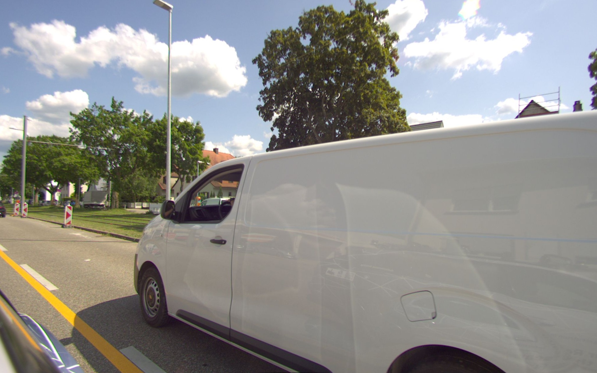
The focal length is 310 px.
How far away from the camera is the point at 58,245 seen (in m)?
11.1

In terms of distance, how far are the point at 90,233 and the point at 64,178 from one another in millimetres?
48551

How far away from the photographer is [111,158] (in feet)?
131

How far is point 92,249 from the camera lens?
10309mm

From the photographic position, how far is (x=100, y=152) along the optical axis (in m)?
45.2

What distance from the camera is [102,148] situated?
146 feet

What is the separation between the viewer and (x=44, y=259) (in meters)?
8.08

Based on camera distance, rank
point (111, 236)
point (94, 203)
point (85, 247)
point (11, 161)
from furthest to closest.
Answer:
point (11, 161)
point (94, 203)
point (111, 236)
point (85, 247)

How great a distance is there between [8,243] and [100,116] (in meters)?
35.7

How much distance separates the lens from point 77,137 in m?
41.1

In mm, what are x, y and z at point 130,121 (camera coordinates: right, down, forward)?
(-20965, -7971, 39694)

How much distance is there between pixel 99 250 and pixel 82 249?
0.84 metres

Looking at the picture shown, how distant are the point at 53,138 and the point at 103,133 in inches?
1374

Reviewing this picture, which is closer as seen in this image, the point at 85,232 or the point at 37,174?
the point at 85,232

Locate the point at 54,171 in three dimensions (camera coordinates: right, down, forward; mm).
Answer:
(-37259, -2061, 48250)

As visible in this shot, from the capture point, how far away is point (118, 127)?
39.9 meters

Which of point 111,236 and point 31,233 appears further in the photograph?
point 31,233

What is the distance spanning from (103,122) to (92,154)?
8.10 meters

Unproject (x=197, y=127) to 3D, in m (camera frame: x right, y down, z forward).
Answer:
(-9.60, -5.58, 30.78)

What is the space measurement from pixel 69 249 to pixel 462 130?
39.1 feet

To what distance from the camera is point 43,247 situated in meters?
10.4

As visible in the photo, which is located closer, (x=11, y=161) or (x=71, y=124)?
(x=71, y=124)

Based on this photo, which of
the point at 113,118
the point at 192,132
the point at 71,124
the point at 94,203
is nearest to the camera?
the point at 192,132
